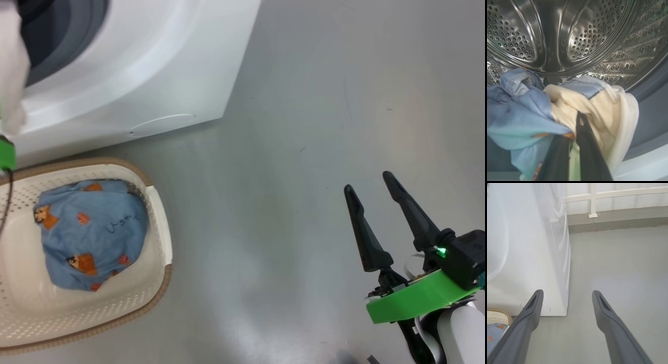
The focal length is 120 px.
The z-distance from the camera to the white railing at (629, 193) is 87 centimeters.
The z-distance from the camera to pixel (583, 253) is 77 centimeters.
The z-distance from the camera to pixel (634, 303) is 50 centimeters.
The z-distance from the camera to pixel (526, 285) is 33 centimeters.
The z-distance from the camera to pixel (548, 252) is 26 centimeters.
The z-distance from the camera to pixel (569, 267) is 64 centimeters.
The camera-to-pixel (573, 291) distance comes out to 56 centimeters.
